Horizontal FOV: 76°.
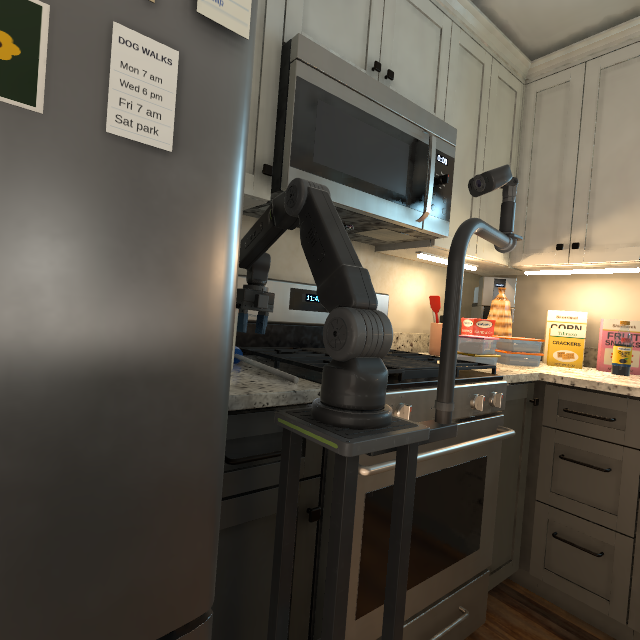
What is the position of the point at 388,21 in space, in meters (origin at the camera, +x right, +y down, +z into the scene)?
(0.236, -1.028, 1.400)

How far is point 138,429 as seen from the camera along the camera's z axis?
0.411 metres

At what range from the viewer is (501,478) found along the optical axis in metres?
1.504

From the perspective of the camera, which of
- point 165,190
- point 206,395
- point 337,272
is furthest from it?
point 337,272

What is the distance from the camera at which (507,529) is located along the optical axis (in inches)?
61.40

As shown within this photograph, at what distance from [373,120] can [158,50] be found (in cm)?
102.0

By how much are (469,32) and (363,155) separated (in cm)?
94.3

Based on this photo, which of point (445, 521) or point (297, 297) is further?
point (297, 297)

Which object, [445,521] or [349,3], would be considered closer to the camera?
[445,521]

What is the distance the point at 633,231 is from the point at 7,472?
207.1 cm

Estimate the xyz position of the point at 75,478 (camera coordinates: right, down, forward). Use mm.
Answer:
(-226, 146, 375)

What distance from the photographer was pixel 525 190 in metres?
1.984

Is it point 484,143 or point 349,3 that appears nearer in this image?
point 349,3

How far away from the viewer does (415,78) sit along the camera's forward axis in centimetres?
151.9

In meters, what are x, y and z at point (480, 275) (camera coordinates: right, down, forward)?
(0.979, -0.272, 2.481)

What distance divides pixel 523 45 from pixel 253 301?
186.2cm

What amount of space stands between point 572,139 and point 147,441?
214.6cm

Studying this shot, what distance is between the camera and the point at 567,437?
151.9 cm

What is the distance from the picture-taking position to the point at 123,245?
1.279ft

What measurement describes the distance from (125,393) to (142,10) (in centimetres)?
36.8

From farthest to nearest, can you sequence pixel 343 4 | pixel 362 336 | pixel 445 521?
1. pixel 343 4
2. pixel 445 521
3. pixel 362 336

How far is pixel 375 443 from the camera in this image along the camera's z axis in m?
0.580

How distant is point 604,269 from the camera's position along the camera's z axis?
5.943ft
